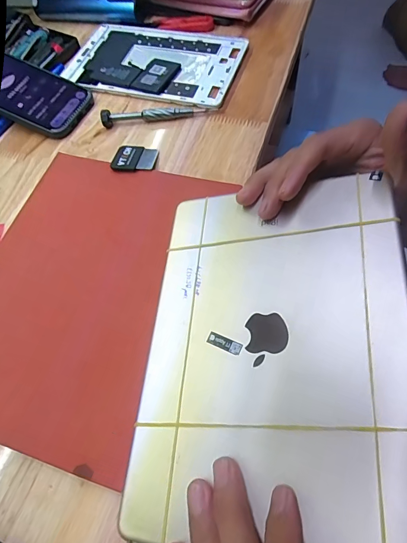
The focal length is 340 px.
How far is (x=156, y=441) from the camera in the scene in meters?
0.215

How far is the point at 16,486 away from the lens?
228mm

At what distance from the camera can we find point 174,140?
354mm

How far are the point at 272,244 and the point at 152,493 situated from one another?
174 millimetres

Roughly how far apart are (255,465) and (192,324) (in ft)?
0.303

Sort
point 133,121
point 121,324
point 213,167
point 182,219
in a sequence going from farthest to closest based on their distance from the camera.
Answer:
point 133,121
point 213,167
point 182,219
point 121,324

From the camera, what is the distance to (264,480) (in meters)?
0.186

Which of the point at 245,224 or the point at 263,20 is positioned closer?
the point at 245,224

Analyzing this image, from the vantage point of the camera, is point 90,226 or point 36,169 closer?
point 90,226

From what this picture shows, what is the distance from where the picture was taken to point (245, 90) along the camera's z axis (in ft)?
1.228

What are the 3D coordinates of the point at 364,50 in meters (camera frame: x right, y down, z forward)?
(0.612, -0.837, 1.283)

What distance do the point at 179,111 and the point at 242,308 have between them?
0.236 m

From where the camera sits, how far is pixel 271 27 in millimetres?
419

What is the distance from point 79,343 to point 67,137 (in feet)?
0.763

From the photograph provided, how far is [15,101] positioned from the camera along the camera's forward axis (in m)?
0.366

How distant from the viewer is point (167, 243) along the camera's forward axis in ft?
0.937

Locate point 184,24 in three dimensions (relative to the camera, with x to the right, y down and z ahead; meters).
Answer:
(-0.024, -0.309, 0.426)

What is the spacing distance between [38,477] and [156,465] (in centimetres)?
8.4

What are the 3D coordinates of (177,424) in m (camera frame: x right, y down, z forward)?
(-0.016, 0.094, 0.214)

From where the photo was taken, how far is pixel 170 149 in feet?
1.148

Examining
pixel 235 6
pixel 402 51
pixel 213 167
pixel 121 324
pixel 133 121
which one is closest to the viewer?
pixel 121 324

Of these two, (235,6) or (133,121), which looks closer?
(133,121)

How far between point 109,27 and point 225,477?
0.511 m
